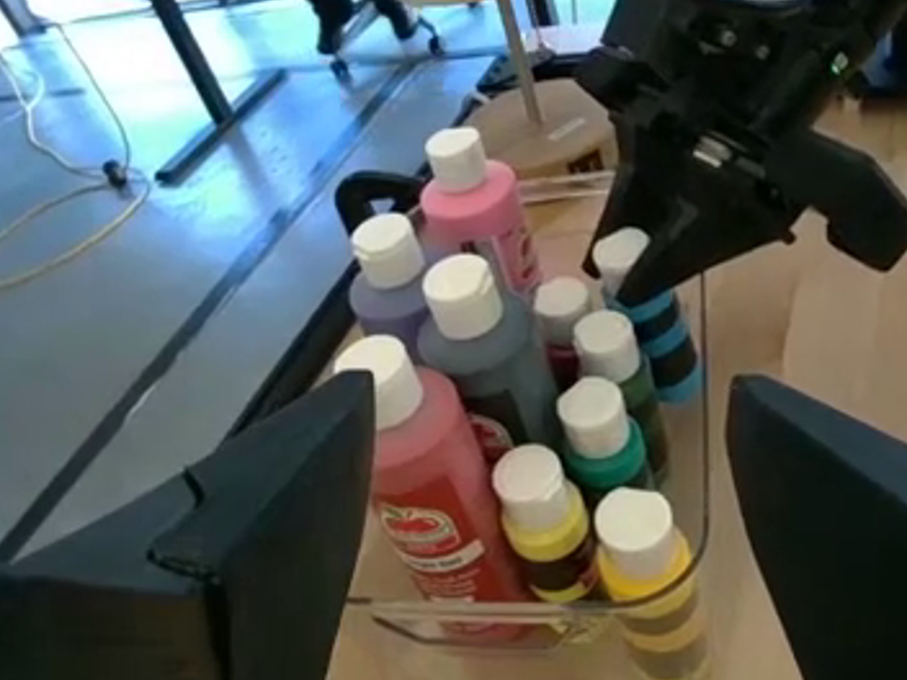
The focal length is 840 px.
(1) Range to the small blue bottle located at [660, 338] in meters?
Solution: 0.410 m
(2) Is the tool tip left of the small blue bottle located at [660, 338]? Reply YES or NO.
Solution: YES
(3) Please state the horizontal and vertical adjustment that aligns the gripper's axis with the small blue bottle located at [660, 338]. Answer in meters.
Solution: right: 0.082 m and down: 0.119 m
